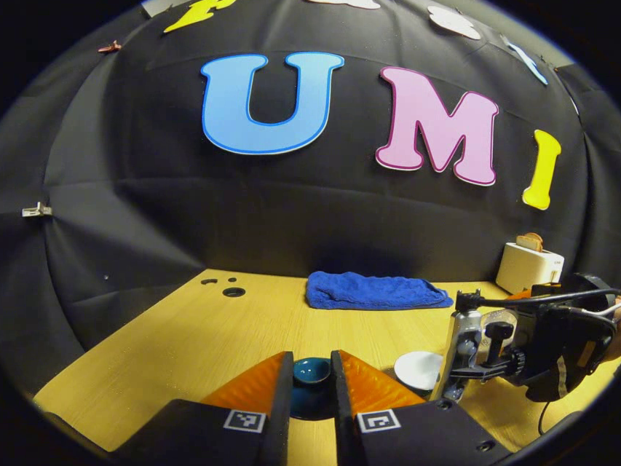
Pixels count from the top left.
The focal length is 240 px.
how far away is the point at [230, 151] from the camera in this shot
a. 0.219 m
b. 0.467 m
b.
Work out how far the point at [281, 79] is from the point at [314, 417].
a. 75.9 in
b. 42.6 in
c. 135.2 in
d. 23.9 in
d.
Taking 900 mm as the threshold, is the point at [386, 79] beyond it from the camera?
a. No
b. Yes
a.
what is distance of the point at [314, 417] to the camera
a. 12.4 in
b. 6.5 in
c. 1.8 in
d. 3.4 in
d.
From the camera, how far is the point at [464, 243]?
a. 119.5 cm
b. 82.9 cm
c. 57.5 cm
c.
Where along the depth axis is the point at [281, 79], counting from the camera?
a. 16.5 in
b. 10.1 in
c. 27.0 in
a.
